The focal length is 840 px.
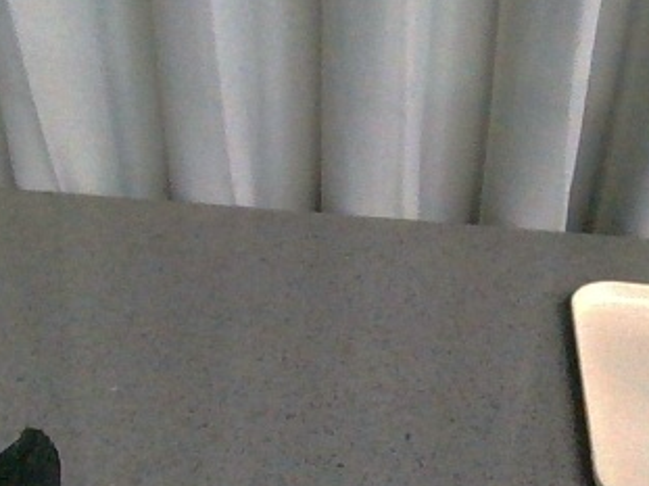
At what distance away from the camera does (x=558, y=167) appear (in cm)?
64.7

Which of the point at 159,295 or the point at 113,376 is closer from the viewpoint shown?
the point at 113,376

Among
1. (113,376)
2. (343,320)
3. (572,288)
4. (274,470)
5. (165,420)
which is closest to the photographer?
(274,470)

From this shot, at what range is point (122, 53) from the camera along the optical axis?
67.6cm

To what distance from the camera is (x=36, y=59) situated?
0.647m

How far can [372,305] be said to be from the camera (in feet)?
1.897

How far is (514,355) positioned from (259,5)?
32.3 cm

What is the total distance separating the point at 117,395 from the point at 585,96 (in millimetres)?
391

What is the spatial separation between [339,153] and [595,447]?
1.064ft

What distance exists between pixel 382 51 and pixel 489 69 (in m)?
0.087

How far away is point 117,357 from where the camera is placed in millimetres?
518

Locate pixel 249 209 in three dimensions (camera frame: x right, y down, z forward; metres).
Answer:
(-0.064, -0.028, 0.715)

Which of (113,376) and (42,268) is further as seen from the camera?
(42,268)

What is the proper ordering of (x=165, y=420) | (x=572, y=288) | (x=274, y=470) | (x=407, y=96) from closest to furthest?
1. (x=274, y=470)
2. (x=165, y=420)
3. (x=572, y=288)
4. (x=407, y=96)

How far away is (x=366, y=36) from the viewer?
613mm

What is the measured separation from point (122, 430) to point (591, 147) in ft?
1.392

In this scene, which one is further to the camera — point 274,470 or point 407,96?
point 407,96

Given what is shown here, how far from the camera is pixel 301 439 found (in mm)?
452

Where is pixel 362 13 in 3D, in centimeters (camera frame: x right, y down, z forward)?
(2.7, -16.3, 60.4)

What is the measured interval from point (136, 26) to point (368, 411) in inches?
14.47

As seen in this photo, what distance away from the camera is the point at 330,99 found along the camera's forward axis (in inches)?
25.86

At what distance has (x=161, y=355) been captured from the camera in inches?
20.50

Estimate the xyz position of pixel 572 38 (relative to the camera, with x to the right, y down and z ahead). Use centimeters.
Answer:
(17.2, -14.1, 58.6)
